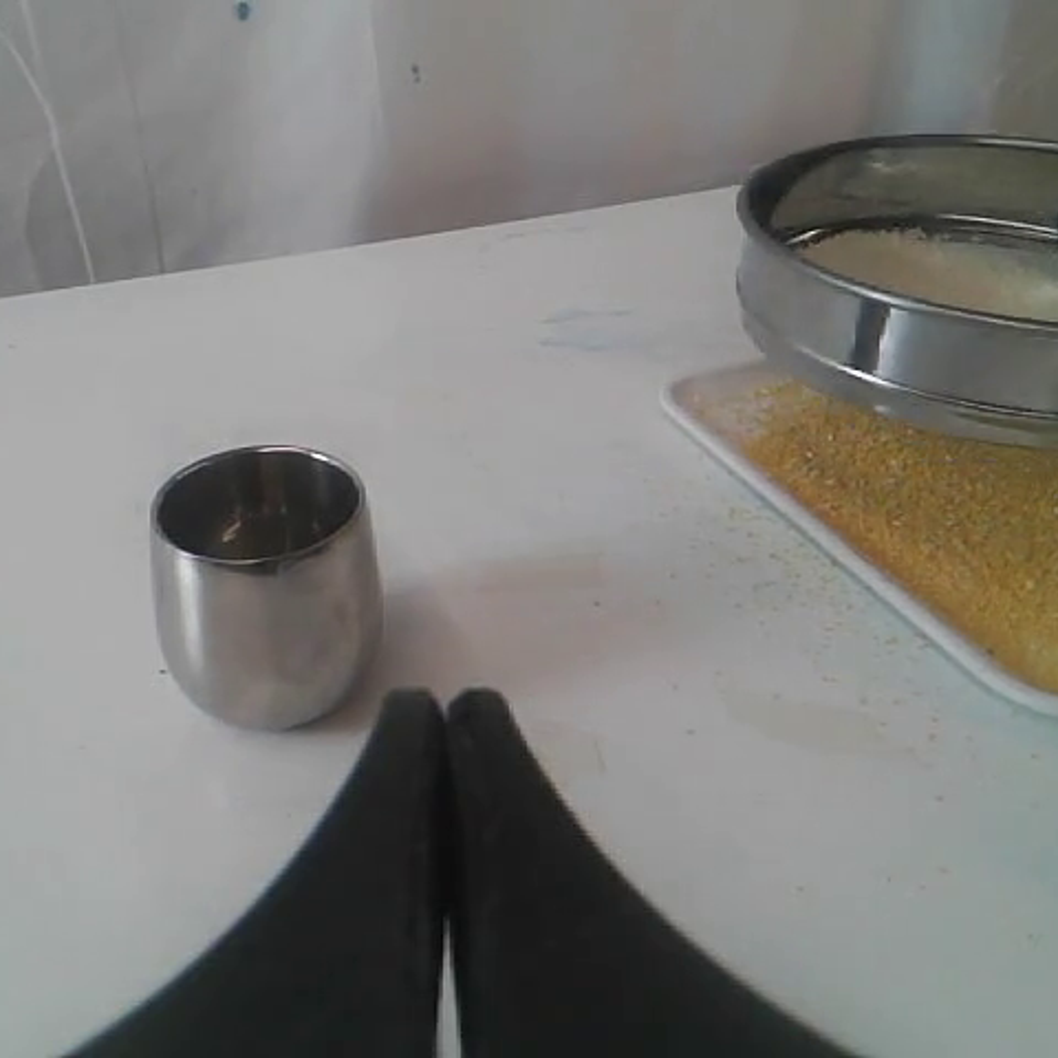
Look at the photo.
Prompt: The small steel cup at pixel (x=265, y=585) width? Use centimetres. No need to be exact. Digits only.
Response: 7

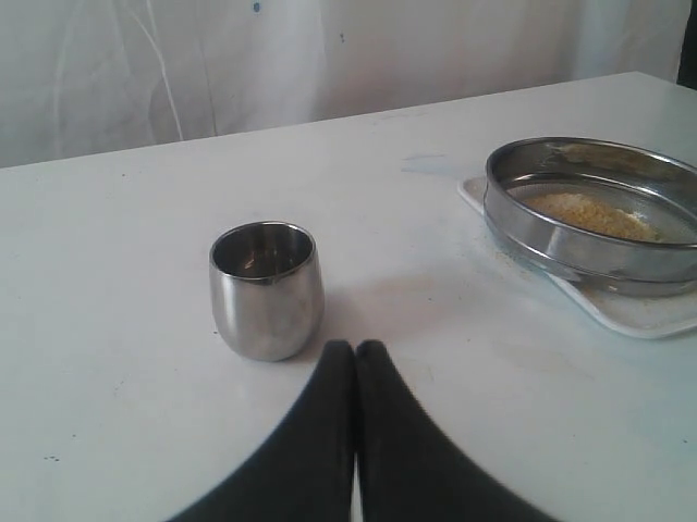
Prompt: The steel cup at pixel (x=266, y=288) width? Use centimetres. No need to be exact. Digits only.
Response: 7

